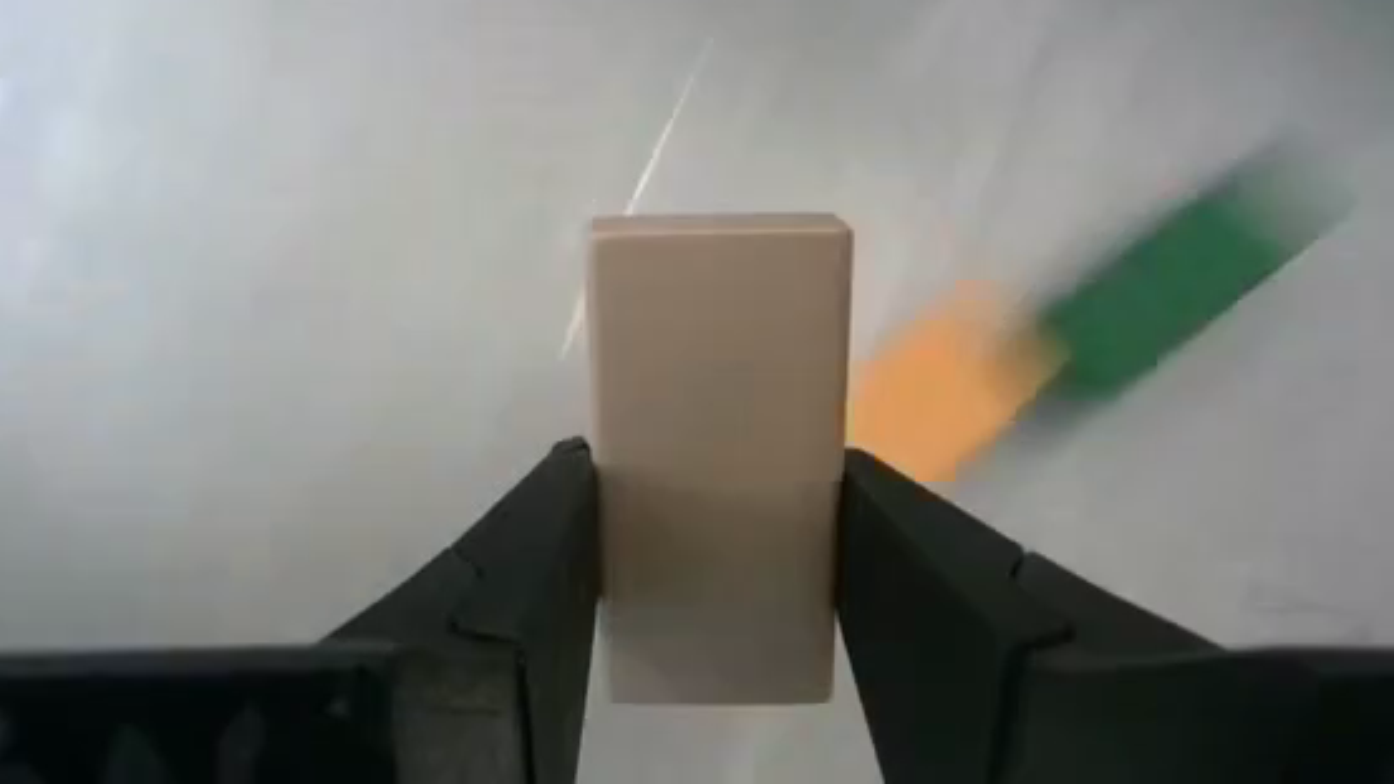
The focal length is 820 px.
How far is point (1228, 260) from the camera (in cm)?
20.1
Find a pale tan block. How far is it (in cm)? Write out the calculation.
Pixel: (719, 291)
Edges: (719, 218), (719, 702)
Size in pixels = 702 - 218 = 484 px
True size ~ 6.0 cm
Depth = focal length * true size / size in pixels = 820 * 6.0 / 484 = 10.2 cm
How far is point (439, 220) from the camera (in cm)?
21.5
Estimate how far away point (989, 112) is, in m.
0.23
